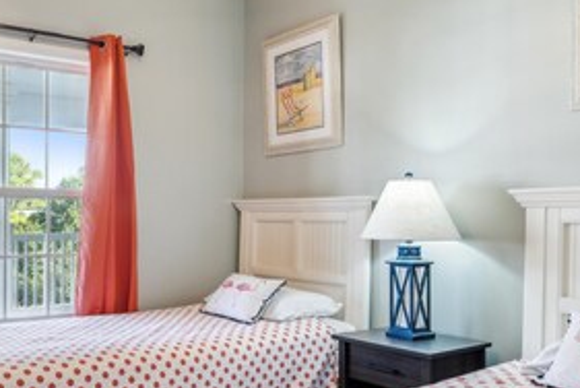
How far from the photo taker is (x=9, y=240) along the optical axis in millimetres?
3194

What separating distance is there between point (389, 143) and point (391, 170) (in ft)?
0.45

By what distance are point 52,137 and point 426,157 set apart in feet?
6.53

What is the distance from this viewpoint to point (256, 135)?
13.4ft

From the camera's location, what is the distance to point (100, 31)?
11.5ft

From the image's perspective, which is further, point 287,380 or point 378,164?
point 378,164

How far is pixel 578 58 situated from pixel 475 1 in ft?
1.83

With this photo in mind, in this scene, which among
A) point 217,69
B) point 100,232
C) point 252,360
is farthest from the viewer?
point 217,69

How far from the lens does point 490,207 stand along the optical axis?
2926 mm

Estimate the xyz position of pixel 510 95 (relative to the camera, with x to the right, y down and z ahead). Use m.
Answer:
(0.89, -0.41, 2.88)

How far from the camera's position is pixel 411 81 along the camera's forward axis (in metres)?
3.25

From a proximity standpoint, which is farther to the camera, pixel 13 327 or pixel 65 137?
pixel 65 137

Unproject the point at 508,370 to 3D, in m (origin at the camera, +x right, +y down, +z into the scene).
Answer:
(0.74, 0.62, 2.34)

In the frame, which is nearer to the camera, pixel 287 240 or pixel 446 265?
pixel 446 265

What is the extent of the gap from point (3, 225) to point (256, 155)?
1672 millimetres

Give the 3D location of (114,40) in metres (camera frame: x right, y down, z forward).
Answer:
(-1.00, -0.87, 3.44)

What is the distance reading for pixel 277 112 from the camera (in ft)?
12.9

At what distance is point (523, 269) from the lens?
9.12 ft

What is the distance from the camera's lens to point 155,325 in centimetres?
301

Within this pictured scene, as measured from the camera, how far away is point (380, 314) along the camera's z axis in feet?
10.7

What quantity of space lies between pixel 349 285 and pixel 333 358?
0.44m

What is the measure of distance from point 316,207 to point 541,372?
5.15 feet

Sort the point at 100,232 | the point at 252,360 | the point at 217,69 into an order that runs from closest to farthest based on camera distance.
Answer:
1. the point at 252,360
2. the point at 100,232
3. the point at 217,69
